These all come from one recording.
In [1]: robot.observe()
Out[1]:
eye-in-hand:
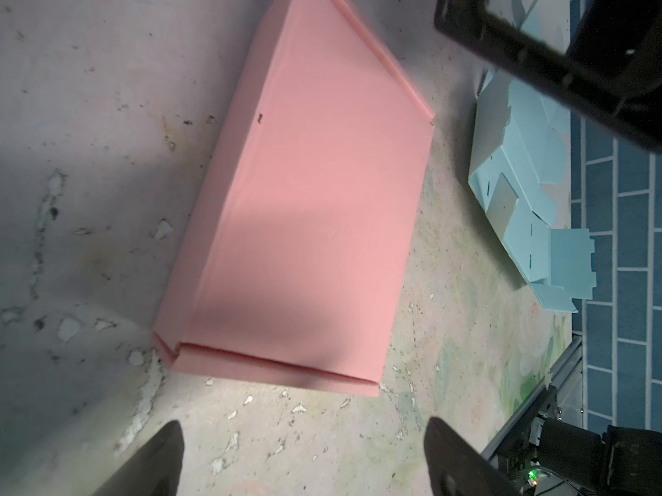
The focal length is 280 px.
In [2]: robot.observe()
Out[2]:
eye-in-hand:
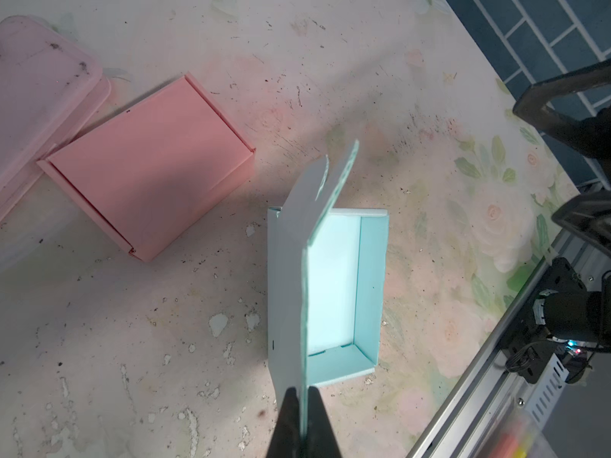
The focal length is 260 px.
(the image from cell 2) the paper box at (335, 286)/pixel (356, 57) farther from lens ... pixel (356, 57)
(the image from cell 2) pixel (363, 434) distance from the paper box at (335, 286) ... 0.16 m
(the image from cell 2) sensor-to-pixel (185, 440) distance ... 0.23 m
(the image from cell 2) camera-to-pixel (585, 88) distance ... 0.15 m
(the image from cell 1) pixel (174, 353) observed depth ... 0.08 m
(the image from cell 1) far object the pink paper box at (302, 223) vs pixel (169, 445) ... the pink paper box at (302, 223)
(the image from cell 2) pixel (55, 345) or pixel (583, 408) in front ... pixel (55, 345)
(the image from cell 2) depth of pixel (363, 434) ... 0.27 m
